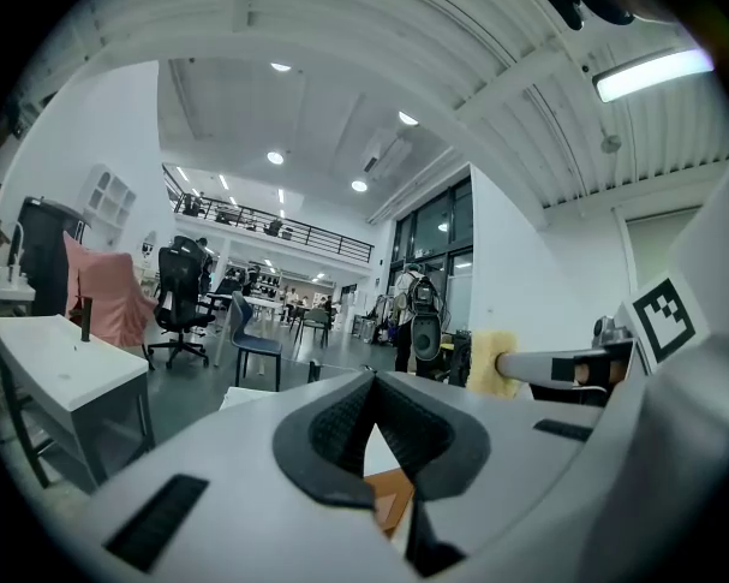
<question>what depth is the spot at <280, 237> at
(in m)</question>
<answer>Maybe 5.096m.</answer>
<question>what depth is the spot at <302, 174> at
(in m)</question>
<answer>Maybe 4.664m.</answer>
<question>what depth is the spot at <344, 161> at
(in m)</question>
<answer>Maybe 4.187m.</answer>
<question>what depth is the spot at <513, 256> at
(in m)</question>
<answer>Maybe 2.071m.</answer>
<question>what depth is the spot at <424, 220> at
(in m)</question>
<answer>Maybe 4.501m.</answer>
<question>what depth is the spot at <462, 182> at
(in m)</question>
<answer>Maybe 3.408m.</answer>
